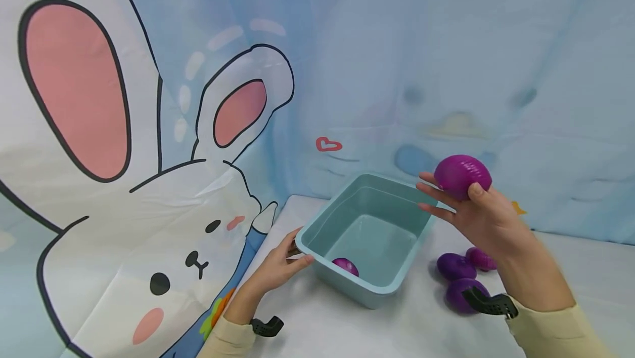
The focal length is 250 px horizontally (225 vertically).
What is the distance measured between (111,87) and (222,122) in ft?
0.663

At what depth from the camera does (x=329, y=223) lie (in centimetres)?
62.9

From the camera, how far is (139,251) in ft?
1.193

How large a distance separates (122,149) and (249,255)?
18.75 inches

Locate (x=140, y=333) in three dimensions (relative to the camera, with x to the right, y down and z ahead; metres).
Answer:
(-0.262, 0.255, 0.352)

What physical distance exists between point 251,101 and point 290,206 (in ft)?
1.447

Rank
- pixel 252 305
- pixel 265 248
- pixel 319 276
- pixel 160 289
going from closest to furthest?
pixel 160 289 < pixel 252 305 < pixel 319 276 < pixel 265 248

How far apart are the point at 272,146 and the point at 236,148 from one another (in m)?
0.166

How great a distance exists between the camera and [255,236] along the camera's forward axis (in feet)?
2.337

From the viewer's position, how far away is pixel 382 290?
44.3 cm

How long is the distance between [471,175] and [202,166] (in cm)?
43.1

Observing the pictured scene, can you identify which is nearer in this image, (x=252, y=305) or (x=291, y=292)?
(x=252, y=305)

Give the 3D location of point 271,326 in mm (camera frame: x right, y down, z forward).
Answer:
(-89, 312, 467)

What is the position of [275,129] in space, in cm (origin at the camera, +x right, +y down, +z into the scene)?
(-11.2, -14.6, 65.3)

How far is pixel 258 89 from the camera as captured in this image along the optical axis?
0.543 m

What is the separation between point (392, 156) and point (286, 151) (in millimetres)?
288

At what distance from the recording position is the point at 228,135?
49.8 centimetres

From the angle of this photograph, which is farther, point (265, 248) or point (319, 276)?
point (265, 248)

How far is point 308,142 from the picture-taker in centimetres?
66.7

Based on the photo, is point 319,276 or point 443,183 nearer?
point 443,183

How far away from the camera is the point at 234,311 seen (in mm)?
454

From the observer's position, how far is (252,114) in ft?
1.800

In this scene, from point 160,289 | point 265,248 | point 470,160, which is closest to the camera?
point 470,160
